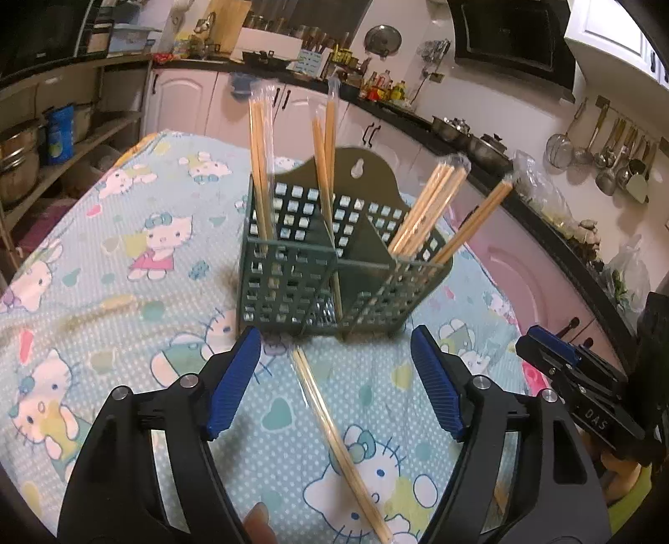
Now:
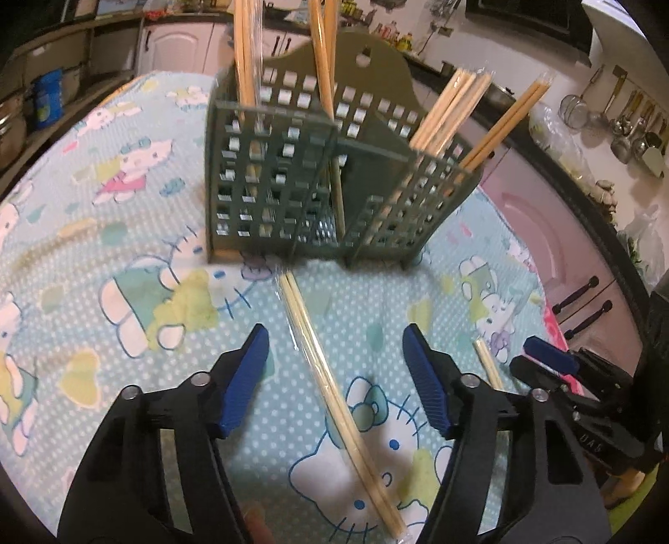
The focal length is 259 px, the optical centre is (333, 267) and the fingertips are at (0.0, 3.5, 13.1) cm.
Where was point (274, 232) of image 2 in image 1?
[287, 319]
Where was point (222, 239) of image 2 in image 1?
[248, 323]
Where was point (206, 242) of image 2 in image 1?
[234, 324]
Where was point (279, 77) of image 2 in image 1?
[288, 190]
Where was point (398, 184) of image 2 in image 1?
[382, 283]
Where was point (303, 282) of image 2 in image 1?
[310, 356]
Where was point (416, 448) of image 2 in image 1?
[398, 476]
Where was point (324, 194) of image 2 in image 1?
[326, 294]
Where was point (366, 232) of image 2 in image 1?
[359, 315]
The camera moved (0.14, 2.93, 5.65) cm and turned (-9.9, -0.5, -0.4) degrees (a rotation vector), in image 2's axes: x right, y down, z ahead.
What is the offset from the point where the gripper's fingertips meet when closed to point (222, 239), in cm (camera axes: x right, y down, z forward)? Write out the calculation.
Match in image 1: (248, 323)
Lens distortion: too large to triangulate
Depth ≈ 15.9 cm
Right of the camera ≈ -7.4 cm
Down from the camera ≈ -1.9 cm
From the fingertips = (right, down, depth) - fingertips = (-7.4, -1.9, 15.9) - (0.0, 3.5, 13.1) = (-7.4, -5.4, 2.8) cm
Between the fingers? no
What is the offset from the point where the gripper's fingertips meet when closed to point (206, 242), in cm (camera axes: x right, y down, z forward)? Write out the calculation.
Match in image 1: (234, 324)
Lens distortion: too large to triangulate
Depth ≈ 15.3 cm
Right of the camera ≈ -8.3 cm
Down from the camera ≈ -1.6 cm
From the fingertips = (right, down, depth) - fingertips = (-8.3, -1.6, 15.3) - (0.0, 3.5, 13.1) = (-8.3, -5.1, 2.2) cm
Between the fingers? no
